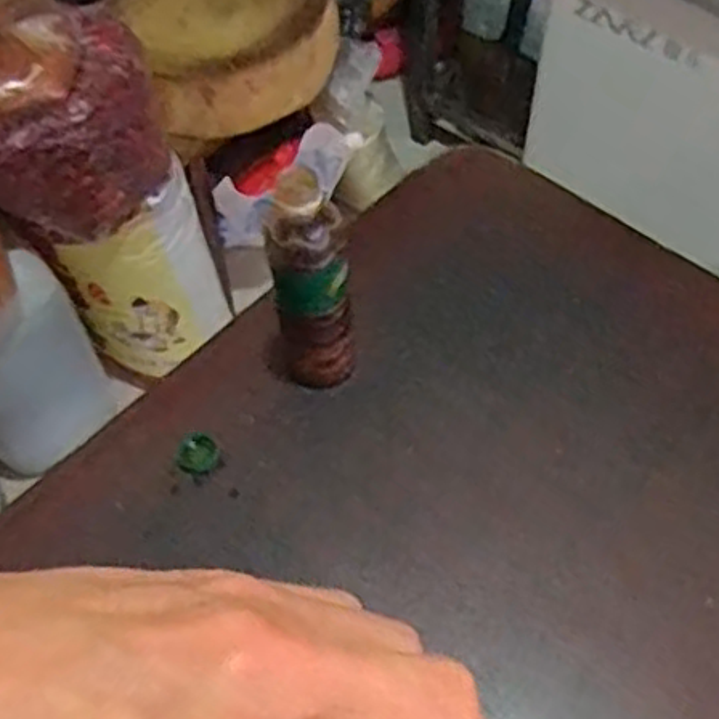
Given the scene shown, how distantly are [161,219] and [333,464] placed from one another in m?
0.703

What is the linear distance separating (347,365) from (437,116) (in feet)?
4.716

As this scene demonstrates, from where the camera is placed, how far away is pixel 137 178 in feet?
4.074

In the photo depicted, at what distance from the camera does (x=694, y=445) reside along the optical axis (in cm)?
74.2

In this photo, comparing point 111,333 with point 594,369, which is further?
point 111,333

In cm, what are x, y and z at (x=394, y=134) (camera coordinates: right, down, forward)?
(7.9, -51.3, 209.9)

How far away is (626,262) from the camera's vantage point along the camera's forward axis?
873mm

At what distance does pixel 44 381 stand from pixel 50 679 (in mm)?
1330

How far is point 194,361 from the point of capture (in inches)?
31.22

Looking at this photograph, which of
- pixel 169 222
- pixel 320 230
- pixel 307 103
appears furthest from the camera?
pixel 307 103

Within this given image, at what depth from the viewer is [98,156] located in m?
1.172

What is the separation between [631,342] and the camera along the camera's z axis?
2.649 ft

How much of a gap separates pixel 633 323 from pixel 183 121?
0.797m

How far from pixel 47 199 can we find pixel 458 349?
2.126 feet

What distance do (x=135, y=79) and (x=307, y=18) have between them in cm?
35.2

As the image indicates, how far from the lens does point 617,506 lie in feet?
2.311

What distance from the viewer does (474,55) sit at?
186.8 cm

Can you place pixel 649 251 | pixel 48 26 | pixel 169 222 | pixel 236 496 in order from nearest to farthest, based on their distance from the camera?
pixel 236 496, pixel 649 251, pixel 48 26, pixel 169 222

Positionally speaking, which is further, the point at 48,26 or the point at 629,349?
the point at 48,26

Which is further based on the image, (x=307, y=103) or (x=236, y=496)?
(x=307, y=103)

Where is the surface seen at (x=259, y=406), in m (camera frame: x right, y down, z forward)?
(-0.083, 0.039, 0.761)

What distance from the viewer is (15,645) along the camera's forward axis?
7.99 inches

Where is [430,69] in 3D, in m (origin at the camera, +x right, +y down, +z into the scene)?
(0.158, -0.639, 2.034)
